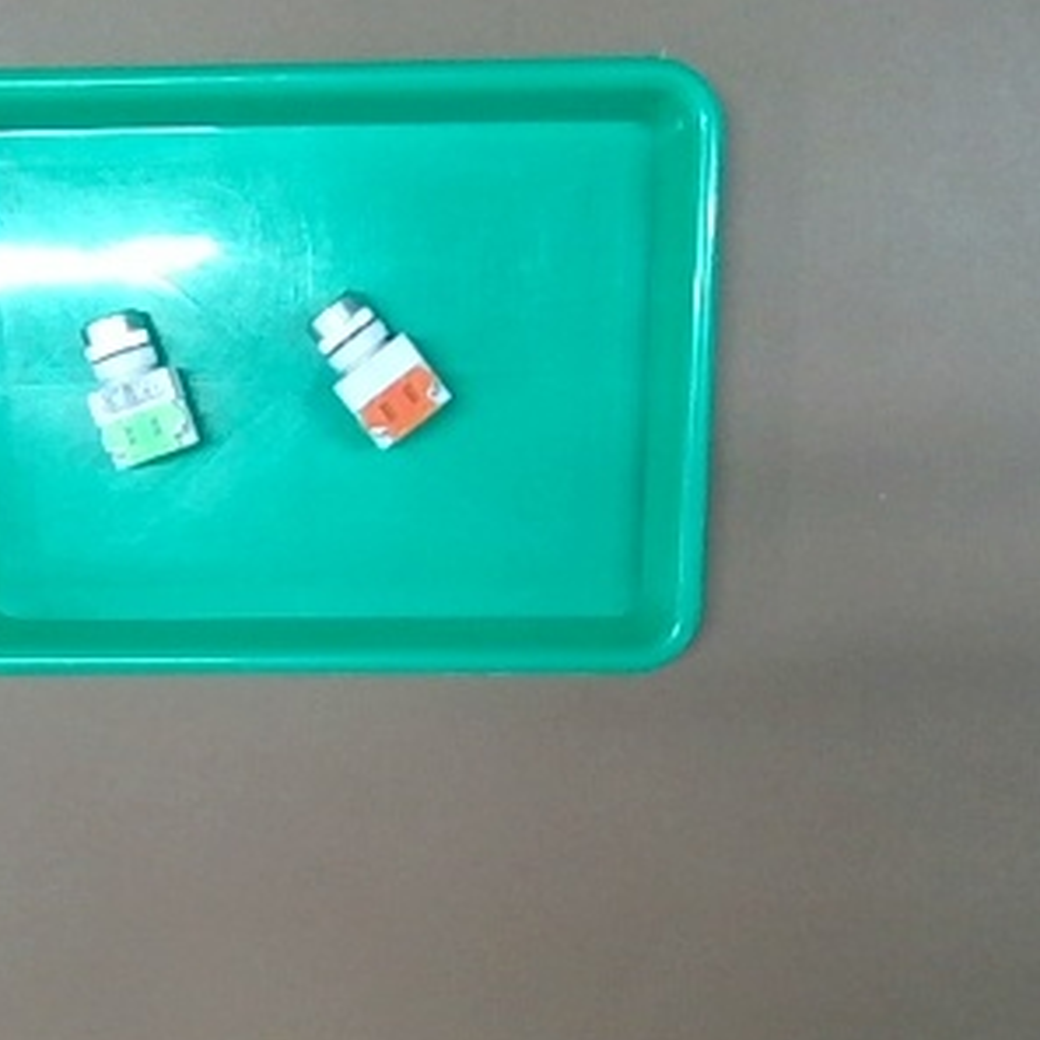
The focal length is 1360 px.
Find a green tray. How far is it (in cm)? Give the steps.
Location: (520, 211)
Opposite edges: (311, 68), (311, 667)
Apparent size = 667 - 68 = 599 px
Physical size ≈ 24.9 cm
Distance = focal length * physical size / apparent size = 1360 * 24.9 / 599 = 56.5 cm
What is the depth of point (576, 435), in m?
0.598
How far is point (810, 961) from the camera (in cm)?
65.1
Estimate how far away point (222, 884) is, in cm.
65.0
